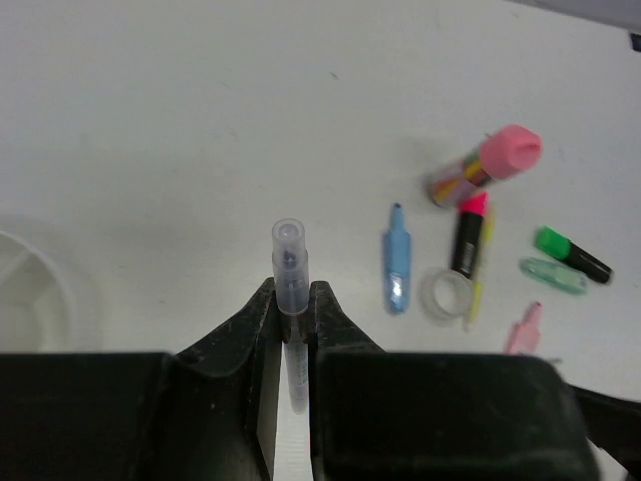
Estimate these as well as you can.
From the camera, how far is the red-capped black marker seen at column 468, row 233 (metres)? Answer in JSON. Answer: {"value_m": 0.434}
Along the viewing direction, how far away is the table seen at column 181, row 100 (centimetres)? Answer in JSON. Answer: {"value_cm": 40.5}
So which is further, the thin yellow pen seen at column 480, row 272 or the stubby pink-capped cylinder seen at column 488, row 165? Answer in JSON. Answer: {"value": "thin yellow pen"}
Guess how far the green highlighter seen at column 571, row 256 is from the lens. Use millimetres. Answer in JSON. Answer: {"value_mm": 460}
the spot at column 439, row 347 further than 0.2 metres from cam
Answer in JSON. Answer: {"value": true}
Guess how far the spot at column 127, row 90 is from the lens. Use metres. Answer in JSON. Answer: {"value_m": 0.394}
